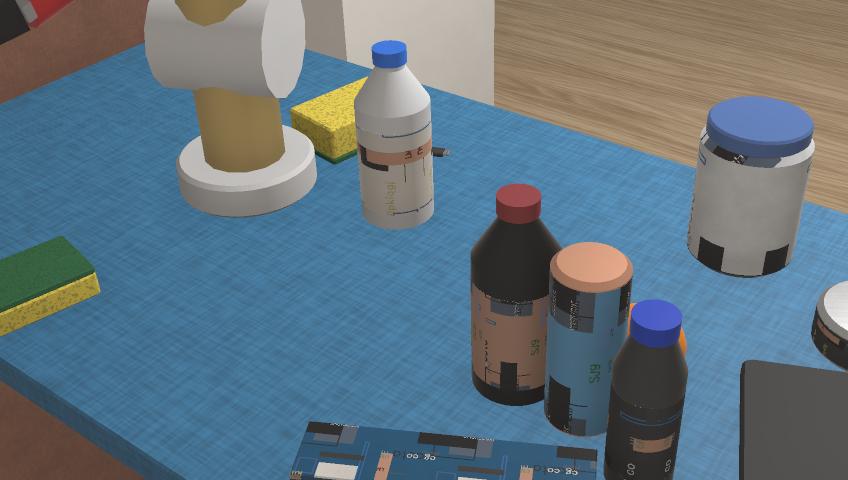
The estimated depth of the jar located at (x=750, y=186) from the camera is 80.8 cm.
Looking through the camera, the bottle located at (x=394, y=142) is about 89.1 cm away.
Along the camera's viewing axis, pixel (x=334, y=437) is 67.2 cm out.
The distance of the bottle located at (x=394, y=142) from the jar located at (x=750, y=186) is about 29.7 cm.
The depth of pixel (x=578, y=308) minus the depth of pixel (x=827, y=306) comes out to -12.1 cm.
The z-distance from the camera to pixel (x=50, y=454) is 142.5 cm.
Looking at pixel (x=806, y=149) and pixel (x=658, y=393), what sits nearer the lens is pixel (x=658, y=393).
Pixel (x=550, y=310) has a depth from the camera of 67.5 cm.
